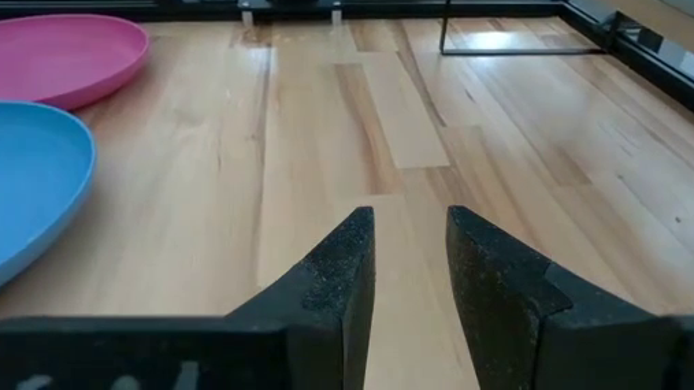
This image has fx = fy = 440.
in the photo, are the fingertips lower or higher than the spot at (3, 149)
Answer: Lower
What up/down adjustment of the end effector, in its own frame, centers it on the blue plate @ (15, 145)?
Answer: Down by 49mm
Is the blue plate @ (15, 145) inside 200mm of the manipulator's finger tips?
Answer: No
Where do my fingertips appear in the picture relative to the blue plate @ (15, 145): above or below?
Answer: Below
